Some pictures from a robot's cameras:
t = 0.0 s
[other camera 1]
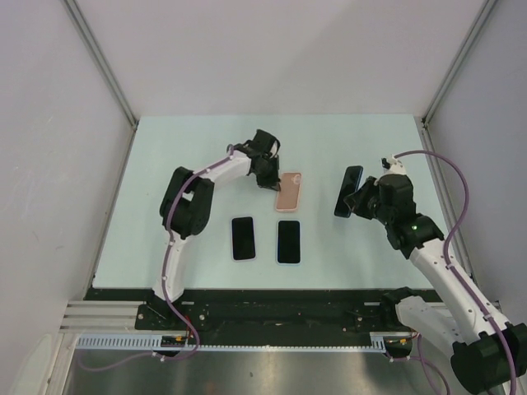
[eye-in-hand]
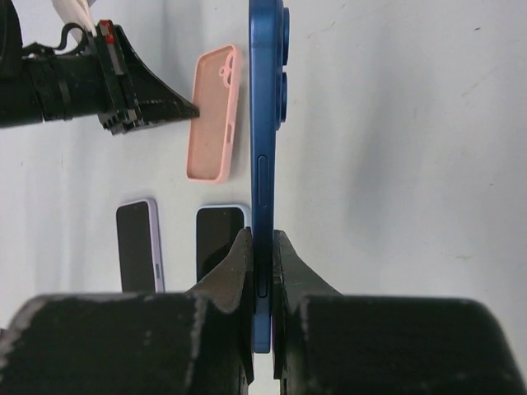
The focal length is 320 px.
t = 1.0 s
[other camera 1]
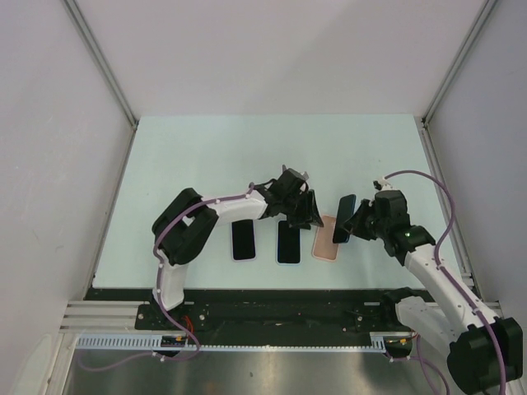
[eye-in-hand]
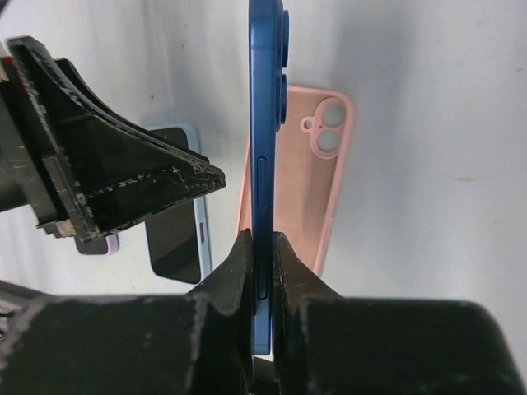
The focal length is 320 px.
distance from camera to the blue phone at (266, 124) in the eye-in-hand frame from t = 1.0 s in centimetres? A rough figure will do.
10
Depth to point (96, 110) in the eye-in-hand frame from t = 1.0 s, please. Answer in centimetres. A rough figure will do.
17
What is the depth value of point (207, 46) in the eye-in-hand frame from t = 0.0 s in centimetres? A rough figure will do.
40
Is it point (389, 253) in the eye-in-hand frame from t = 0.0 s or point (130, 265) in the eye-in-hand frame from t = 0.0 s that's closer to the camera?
point (389, 253) in the eye-in-hand frame from t = 0.0 s
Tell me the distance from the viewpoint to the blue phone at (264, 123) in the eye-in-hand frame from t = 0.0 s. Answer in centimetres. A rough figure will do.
9
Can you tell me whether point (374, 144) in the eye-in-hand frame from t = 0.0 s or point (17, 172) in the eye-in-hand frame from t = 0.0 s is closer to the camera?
point (374, 144) in the eye-in-hand frame from t = 0.0 s
